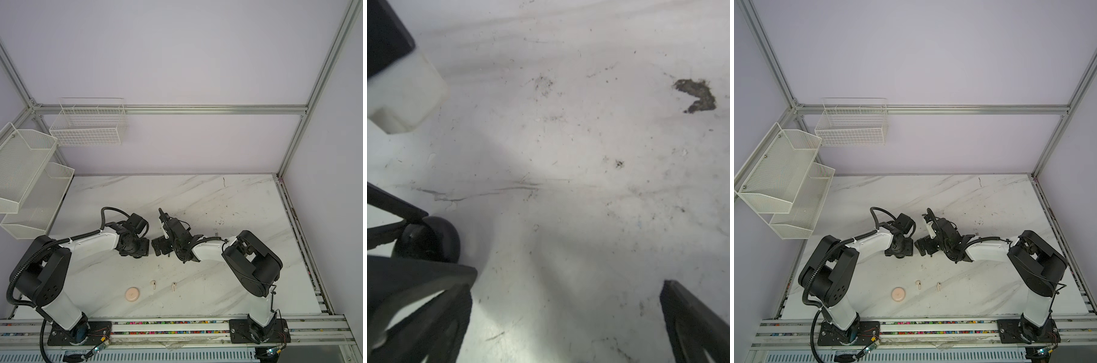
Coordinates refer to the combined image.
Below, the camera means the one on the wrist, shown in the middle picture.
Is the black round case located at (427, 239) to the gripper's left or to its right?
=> Left
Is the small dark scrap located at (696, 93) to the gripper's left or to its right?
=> Right
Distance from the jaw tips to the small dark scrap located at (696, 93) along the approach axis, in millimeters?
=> 95 mm
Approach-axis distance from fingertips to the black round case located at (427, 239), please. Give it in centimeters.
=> 4.7 cm
